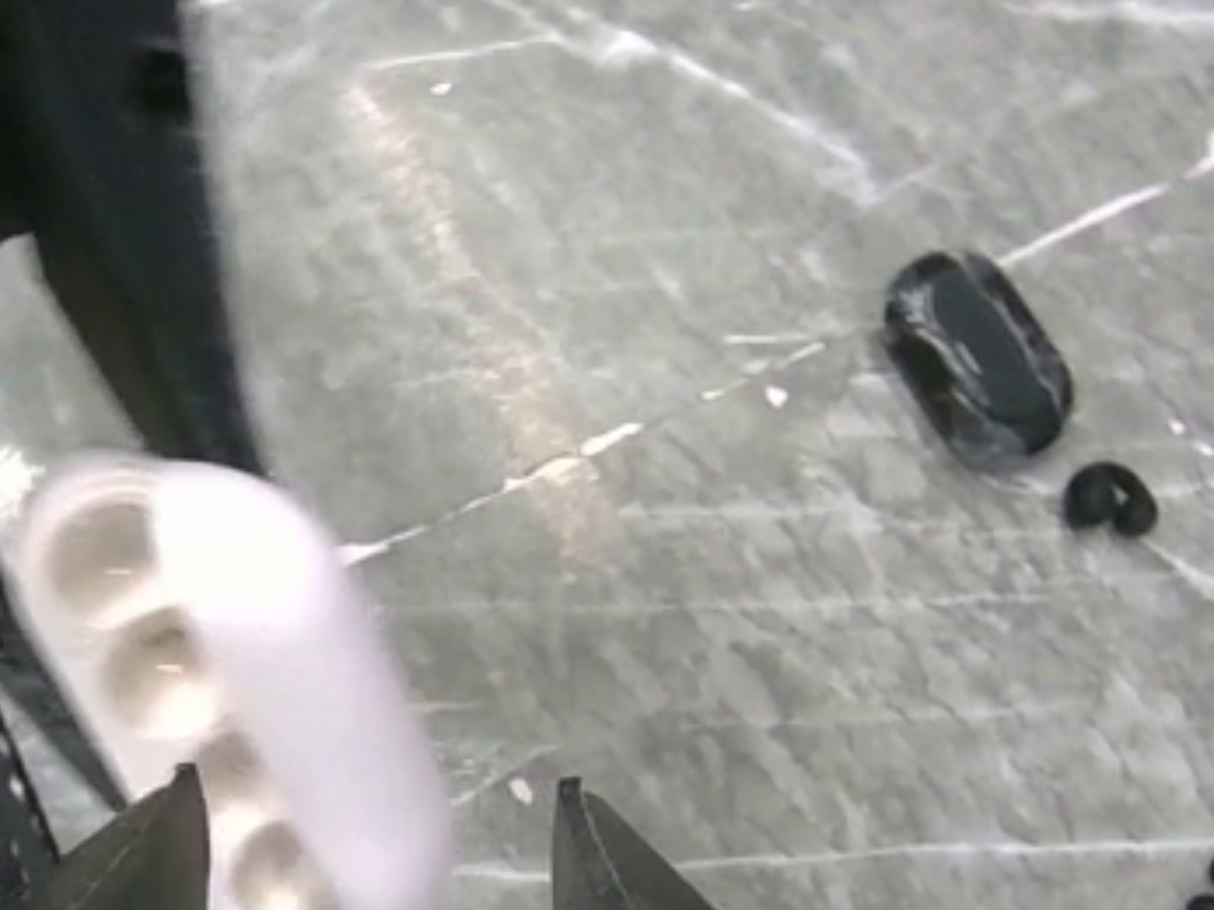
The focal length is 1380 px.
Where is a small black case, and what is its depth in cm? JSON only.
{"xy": [977, 351], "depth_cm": 39.4}
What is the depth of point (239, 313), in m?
0.428
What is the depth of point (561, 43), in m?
0.432
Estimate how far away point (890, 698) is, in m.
0.409
